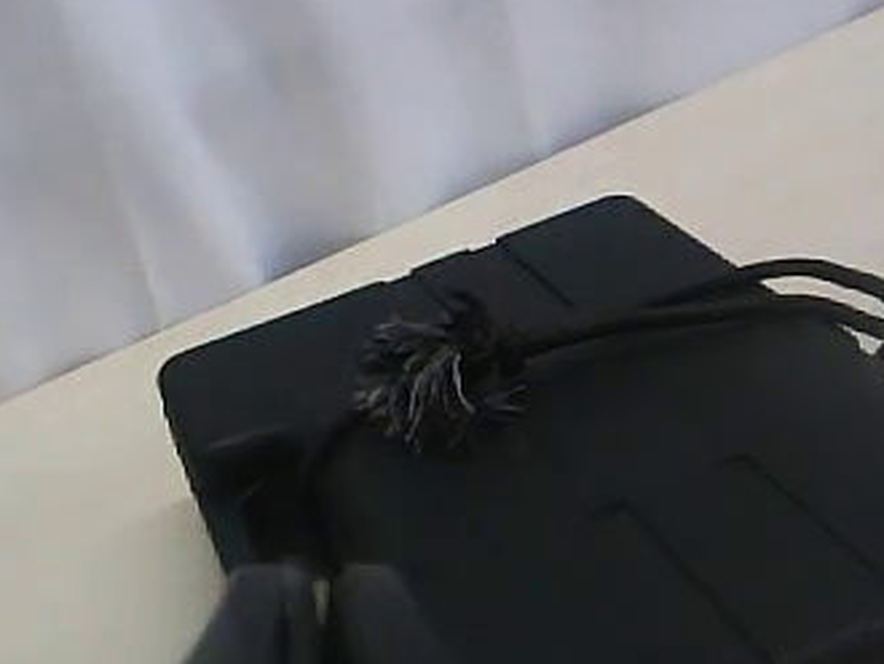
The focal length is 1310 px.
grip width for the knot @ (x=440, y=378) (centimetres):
5.9
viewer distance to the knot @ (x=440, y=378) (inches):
16.9
